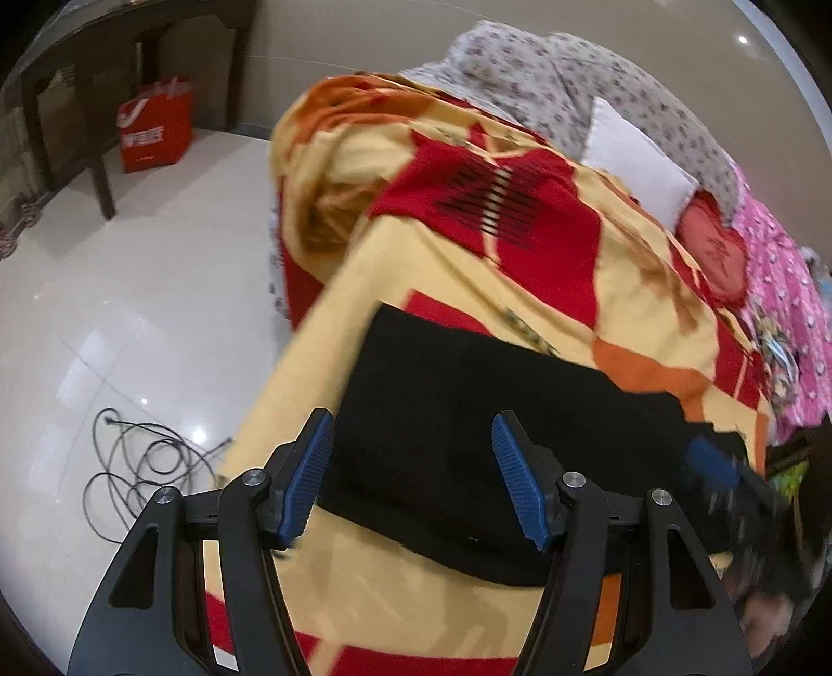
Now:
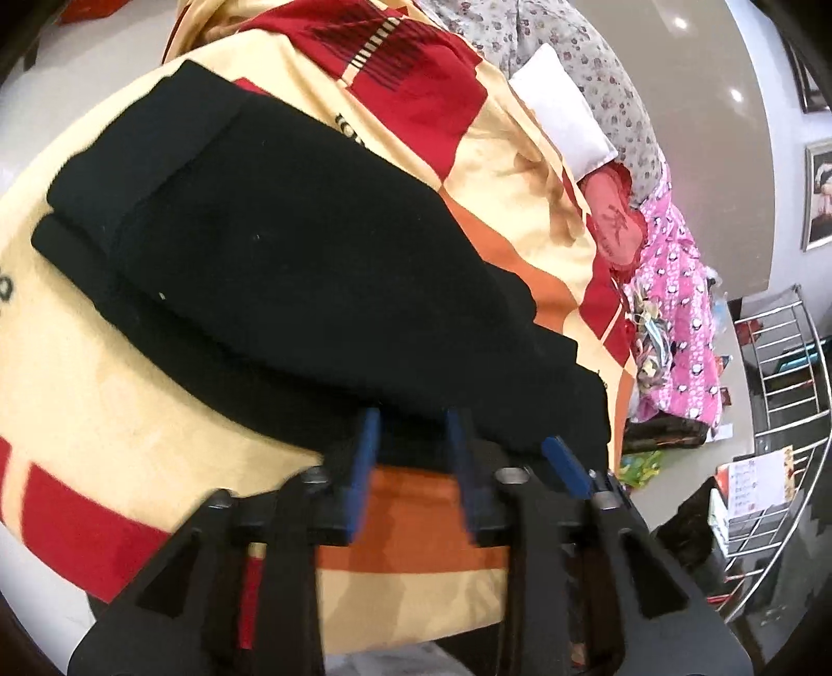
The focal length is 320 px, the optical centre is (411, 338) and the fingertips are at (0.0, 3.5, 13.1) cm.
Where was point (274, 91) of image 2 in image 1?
[445, 298]
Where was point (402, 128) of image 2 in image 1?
[549, 289]
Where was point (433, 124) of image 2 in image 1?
[570, 273]
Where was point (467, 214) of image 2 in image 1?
[617, 350]
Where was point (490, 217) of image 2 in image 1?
[633, 342]
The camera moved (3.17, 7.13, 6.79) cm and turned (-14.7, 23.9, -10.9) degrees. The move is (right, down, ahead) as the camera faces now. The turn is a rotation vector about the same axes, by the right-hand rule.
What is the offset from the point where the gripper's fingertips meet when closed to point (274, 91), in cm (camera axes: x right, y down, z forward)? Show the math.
Match in image 1: (445, 298)
Lens distortion: too large to triangulate
Estimated depth ≈ 15.2 cm
Right of the camera ≈ -9.2 cm
Down from the camera ≈ -16.6 cm
From the fingertips = (right, down, depth) − fingertips = (-9.2, -16.6, 15.2) − (0.0, 3.5, 13.1) = (-9.2, -20.1, 2.1) cm
Would closing now pinch that exact spot? no
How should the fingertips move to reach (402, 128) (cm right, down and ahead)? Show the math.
Match in image 1: (549, 289)
Lens distortion: too large to triangulate
Estimated depth ≈ 23.1 cm
Right of the camera ≈ -0.8 cm
Down from the camera ≈ -18.0 cm
From the fingertips = (right, down, depth) − fingertips = (-0.8, -18.0, 23.1) − (0.0, 3.5, 13.1) = (-0.8, -21.5, 10.0) cm
Would closing now pinch that exact spot? no
